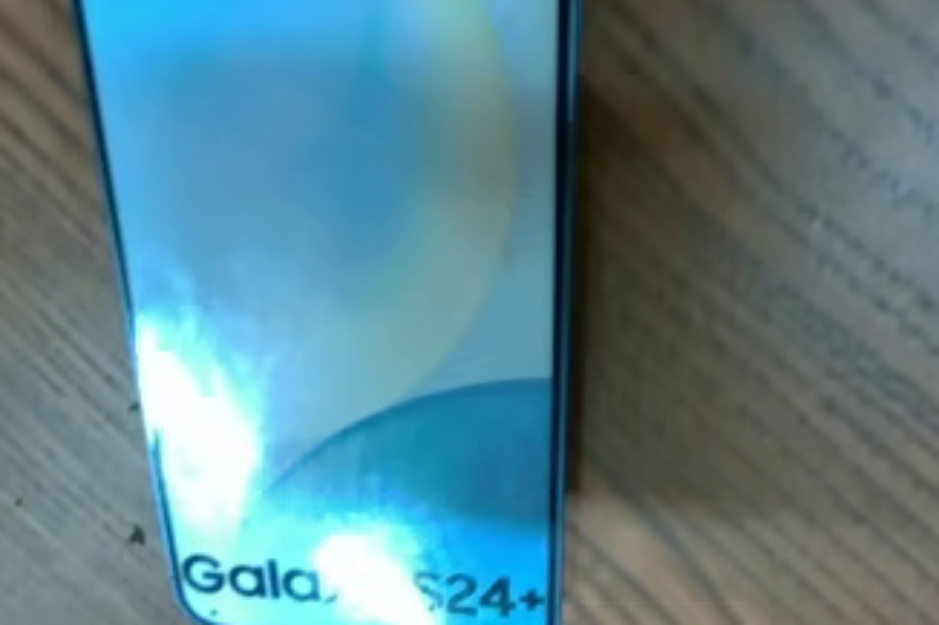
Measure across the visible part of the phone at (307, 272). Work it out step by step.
Actual span ≈ 7.3 cm
Opposite edges: (122, 272), (565, 272)
Apparent span = 565 − 122 = 443 px
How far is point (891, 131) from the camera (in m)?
0.136
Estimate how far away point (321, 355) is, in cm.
15.7
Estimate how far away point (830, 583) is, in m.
0.167
